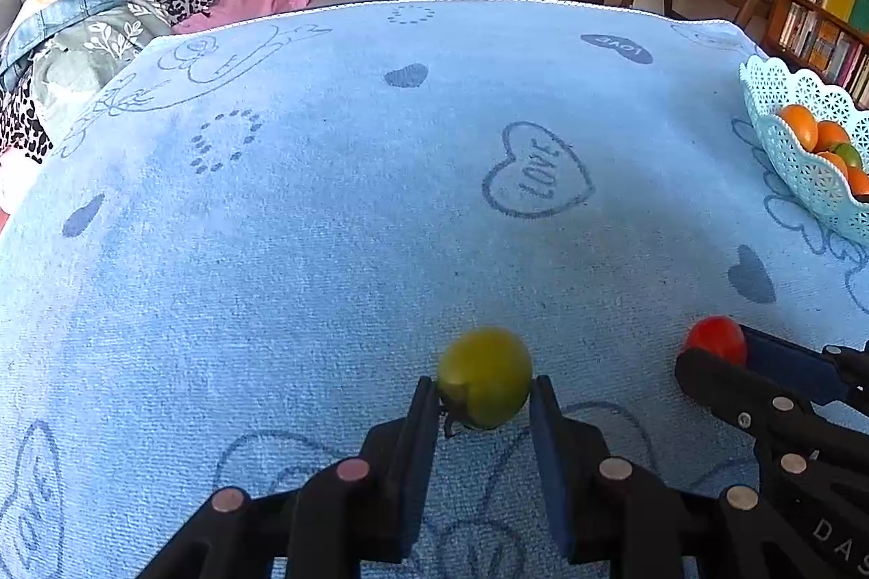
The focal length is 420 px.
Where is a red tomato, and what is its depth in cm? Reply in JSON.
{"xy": [719, 335], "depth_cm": 14.0}
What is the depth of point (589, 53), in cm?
32.4
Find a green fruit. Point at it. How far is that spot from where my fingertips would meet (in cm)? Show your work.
Where the fingertips would meet: pixel (482, 392), depth ≈ 13.1 cm
Green fruit: pixel (486, 368), depth ≈ 11.4 cm
Forward = object depth - fingertip depth = 11.4 - 13.1 = -1.7 cm
Right of the fingertips ≈ 0.1 cm
Down from the fingertips ≈ -1.1 cm
Distance = sqrt(forward^2 + right^2 + down^2) = sqrt((-1.7)^2 + 0.1^2 + (-1.1)^2) = 2.0 cm
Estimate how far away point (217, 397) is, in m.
0.12
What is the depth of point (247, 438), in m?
0.12
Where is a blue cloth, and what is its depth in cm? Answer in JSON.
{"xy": [231, 276], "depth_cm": 15.6}
